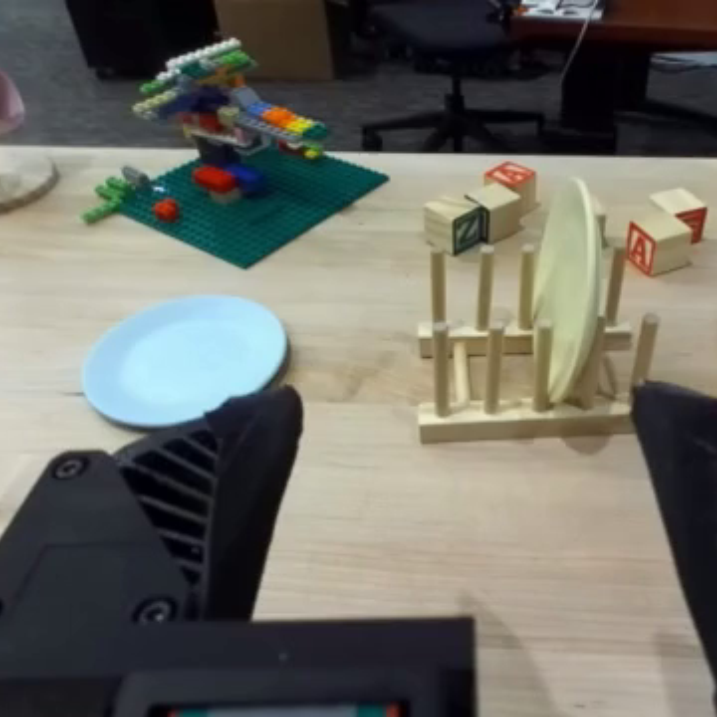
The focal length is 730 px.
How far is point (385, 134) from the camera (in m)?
2.712
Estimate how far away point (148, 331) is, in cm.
44.6
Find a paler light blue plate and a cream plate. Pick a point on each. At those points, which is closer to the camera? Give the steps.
Paler light blue plate: pixel (186, 359), depth ≈ 42.8 cm
Cream plate: pixel (568, 283), depth ≈ 36.1 cm
Depths: 36.1 < 42.8
Closer: cream plate
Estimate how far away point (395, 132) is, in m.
2.721
